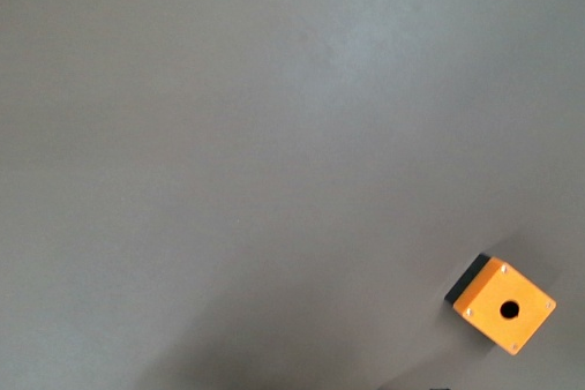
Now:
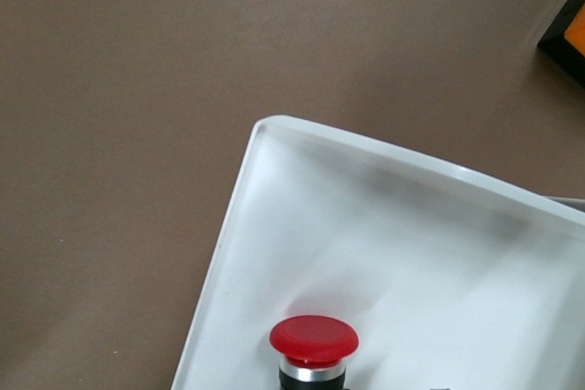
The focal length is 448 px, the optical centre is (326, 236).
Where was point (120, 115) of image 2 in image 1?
[167, 335]
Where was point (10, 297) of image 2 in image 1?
out of view
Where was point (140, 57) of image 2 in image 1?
[181, 303]
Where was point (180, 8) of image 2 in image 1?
[207, 276]
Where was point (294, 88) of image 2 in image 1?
[275, 322]
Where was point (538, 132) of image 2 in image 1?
[443, 353]
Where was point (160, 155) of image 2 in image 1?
[189, 359]
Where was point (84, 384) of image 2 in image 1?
out of view
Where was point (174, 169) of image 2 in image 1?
[197, 367]
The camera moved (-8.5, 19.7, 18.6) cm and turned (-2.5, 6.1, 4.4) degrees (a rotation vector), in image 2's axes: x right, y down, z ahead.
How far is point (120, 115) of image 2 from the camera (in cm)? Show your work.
Same point in image 1: (167, 335)
Lens distortion: small
With the camera's turn undone = (167, 335) rotated by (2.5, -6.1, -4.4) degrees = (121, 333)
Shift in y = 333 - 115 = 218 px
Pixels from centre = 333 - 236 = 97 px
Depth = (focal length * move down - pixels from centre * move ahead) / shift = (448 * 19.7 - 97 * 18.6) / 218 = (8825.6 - 1804.2) / 218 = 7021.4 / 218 = 32.2 cm
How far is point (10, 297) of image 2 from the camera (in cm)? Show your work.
Same point in image 1: out of view, so can't triangulate
Estimated depth ~ 33.0 cm
